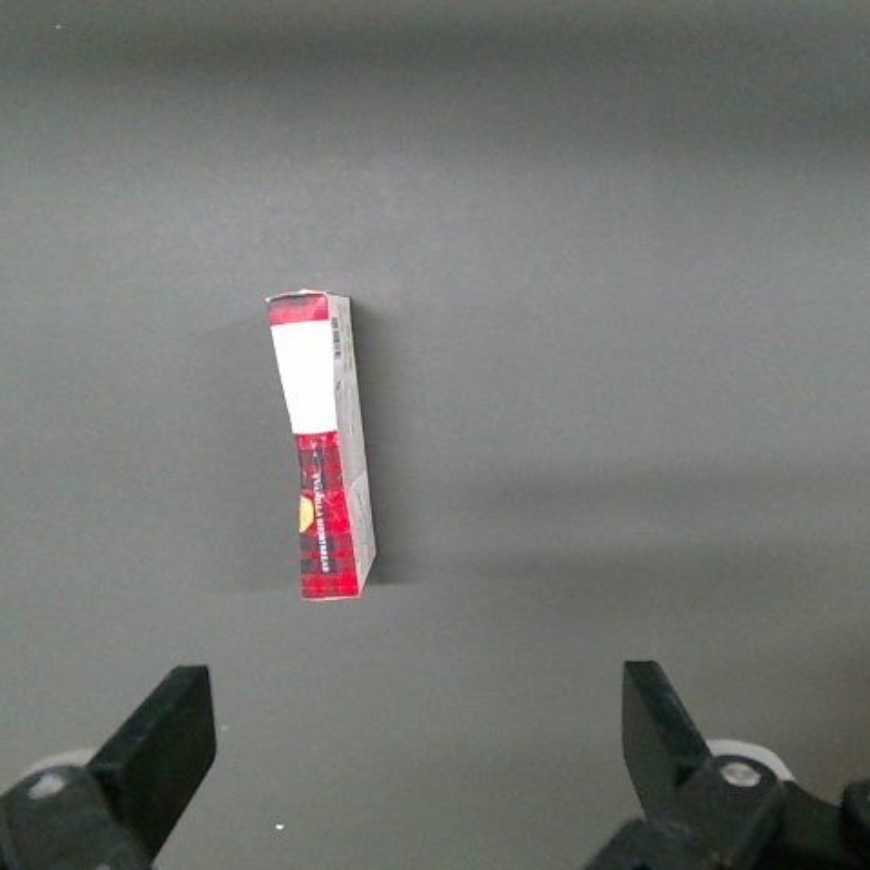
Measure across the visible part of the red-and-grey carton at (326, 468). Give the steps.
Real span ≈ 21.5 cm
Edge pixels: (306, 290), (341, 598)
Apparent span = sqrt((341 - 306)^2 + (598 - 290)^2) = 310 px
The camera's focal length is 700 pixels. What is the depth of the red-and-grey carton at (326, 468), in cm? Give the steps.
Depth = focal length * real span / apparent span = 700 * 21.5 / 310 = 48.5 cm
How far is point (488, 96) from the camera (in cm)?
48.1
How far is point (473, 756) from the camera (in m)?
0.590
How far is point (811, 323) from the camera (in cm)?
51.4
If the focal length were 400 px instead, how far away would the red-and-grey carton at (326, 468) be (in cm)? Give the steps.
Depth = focal length * real span / apparent span = 400 * 21.5 / 310 = 27.7 cm
